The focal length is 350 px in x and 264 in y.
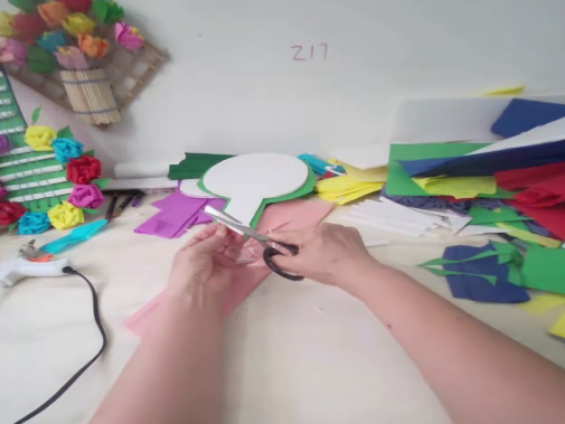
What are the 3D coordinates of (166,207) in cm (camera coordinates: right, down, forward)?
(-20.8, -1.0, 61.3)

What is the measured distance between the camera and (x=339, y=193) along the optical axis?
2.022 feet

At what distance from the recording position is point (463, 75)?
74.3 cm

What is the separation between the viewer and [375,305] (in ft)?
0.935

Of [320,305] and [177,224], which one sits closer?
[320,305]

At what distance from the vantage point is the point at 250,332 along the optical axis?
1.056ft

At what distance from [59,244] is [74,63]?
0.394m

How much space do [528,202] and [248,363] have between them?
0.397 metres

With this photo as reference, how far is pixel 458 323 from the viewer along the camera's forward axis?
0.825 ft

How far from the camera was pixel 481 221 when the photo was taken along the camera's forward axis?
0.496 m

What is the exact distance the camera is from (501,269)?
39.5 cm

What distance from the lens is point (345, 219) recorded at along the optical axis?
546mm

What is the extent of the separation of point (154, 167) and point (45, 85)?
10.88 inches

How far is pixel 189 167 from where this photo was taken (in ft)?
2.351

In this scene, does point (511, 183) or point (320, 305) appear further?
point (511, 183)

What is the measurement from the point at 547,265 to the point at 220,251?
13.52 inches

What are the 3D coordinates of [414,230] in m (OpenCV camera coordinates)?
(0.173, 0.037, 0.495)

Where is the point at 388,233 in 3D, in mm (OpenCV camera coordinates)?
(139, 42, 491)

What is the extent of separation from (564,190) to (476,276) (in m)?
0.171

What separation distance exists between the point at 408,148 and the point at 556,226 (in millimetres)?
346
